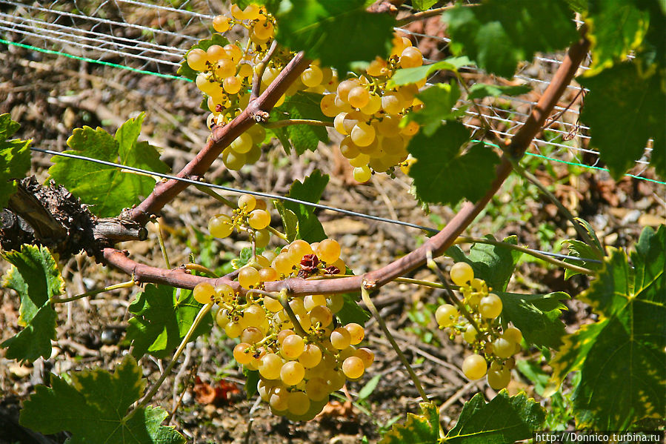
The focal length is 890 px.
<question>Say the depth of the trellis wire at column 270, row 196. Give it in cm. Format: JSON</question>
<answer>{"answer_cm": 66.8}</answer>
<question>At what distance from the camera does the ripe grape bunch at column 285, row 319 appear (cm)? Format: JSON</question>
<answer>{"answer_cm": 64.4}</answer>
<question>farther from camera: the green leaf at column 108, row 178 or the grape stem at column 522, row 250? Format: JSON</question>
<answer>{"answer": "green leaf"}</answer>
